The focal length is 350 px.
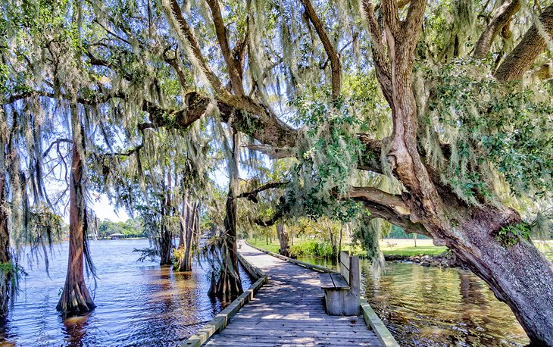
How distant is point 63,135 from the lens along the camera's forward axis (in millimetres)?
8688

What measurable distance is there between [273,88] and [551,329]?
218 inches

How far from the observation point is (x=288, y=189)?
6.45 m

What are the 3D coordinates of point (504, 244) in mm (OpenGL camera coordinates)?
(2928, -911, -4496)

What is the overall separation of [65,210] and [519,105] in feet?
28.1

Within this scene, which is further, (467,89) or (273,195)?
(273,195)

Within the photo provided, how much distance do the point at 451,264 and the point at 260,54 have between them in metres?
5.26

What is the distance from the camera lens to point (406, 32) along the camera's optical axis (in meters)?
4.05

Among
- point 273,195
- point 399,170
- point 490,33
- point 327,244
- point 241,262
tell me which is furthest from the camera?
point 327,244

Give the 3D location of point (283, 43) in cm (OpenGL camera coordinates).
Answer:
(12, 214, -575)

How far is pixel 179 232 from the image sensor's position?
1741 cm

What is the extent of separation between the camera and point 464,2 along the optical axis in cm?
539

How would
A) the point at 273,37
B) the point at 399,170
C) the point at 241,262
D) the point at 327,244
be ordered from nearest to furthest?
the point at 399,170
the point at 273,37
the point at 241,262
the point at 327,244

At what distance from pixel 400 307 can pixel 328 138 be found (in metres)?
5.14

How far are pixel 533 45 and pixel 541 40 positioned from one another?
11cm

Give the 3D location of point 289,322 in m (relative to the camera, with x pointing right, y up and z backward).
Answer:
(0.19, -2.16, -5.07)

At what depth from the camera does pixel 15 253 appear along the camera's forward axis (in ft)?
22.9

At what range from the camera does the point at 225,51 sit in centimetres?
530

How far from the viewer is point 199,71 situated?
14.9 ft

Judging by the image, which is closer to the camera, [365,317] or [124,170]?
[365,317]

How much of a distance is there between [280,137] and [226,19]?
2.89 meters

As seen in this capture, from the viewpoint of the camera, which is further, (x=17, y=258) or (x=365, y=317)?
(x=17, y=258)

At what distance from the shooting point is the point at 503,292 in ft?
14.8
